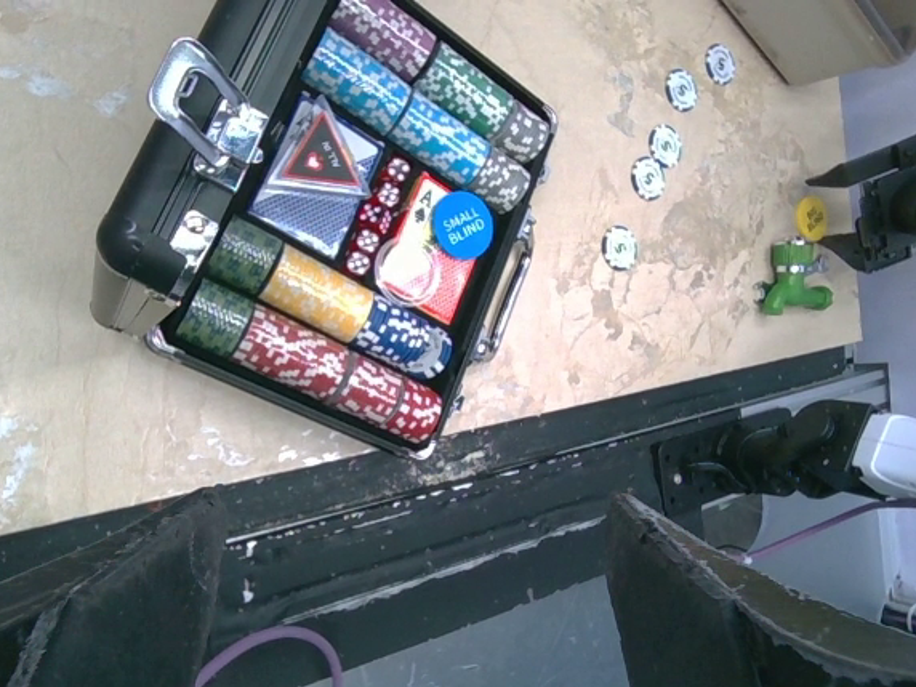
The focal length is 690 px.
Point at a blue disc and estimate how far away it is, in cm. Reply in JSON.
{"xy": [463, 223], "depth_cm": 50.4}
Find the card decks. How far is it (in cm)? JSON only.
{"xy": [316, 152], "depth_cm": 44.4}
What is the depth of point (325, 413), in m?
0.454
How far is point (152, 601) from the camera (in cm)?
10.9
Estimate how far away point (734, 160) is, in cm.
70.1
